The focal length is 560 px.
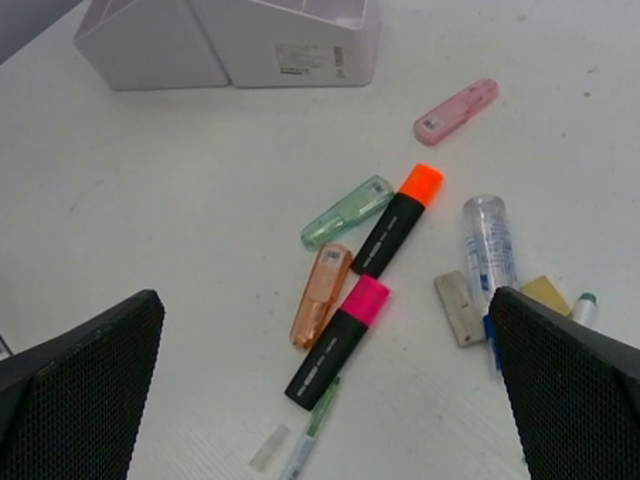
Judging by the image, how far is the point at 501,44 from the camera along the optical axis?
511 millimetres

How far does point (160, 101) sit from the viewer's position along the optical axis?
575mm

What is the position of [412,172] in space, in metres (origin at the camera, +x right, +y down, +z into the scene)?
(0.076, -0.055, 0.452)

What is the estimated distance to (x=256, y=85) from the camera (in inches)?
21.54

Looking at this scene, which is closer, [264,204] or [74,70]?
[264,204]

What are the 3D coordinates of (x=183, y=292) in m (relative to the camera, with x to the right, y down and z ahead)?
(-0.113, 0.043, 0.465)

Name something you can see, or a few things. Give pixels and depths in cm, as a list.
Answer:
- white compartmented container (279,51): 49.8 cm

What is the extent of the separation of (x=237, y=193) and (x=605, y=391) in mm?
433

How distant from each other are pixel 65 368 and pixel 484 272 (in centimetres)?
33.1

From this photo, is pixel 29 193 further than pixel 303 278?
Yes

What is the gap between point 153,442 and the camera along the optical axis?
41.2cm

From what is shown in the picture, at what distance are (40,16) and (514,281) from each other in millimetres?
667

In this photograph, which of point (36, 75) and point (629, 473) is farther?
point (36, 75)

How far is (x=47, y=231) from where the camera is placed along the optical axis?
0.527 meters

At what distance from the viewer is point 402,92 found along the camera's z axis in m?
0.511

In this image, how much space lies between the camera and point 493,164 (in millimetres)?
455

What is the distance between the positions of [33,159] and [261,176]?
0.256 m

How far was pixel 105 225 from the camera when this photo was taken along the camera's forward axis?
514 mm
